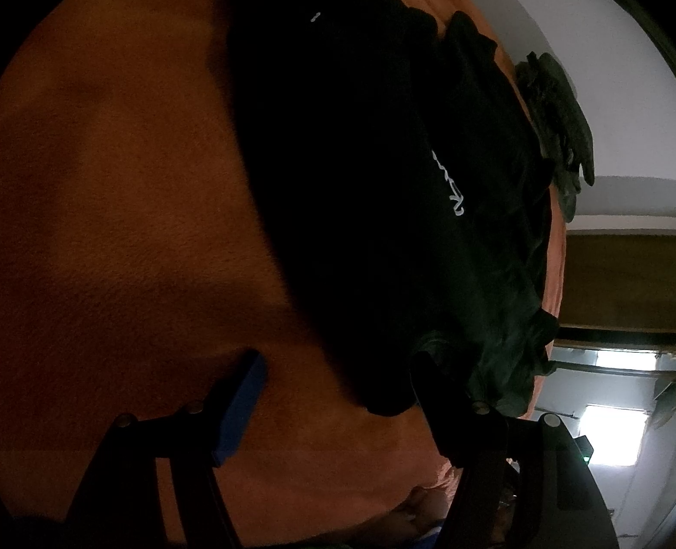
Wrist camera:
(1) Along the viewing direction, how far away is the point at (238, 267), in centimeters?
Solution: 8.5 centimeters
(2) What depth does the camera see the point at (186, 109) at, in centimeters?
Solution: 6.8 centimeters
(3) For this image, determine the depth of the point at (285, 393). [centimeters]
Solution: 9.5 centimeters
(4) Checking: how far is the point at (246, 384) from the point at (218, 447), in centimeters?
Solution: 2.6 centimeters
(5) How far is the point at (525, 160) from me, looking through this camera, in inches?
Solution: 10.8 inches
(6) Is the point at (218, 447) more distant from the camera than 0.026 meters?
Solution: yes
